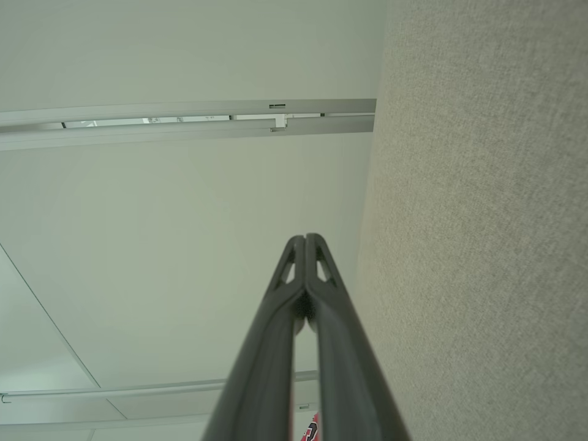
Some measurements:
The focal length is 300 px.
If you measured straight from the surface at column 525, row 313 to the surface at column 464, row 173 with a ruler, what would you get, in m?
About 0.096 metres
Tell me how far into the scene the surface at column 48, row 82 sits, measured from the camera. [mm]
About 591 millimetres
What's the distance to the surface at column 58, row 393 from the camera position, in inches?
About 41.5 inches
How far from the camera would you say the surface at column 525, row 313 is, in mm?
About 158 millimetres
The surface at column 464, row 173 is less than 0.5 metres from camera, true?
Yep
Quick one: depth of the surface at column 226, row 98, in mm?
About 646 millimetres
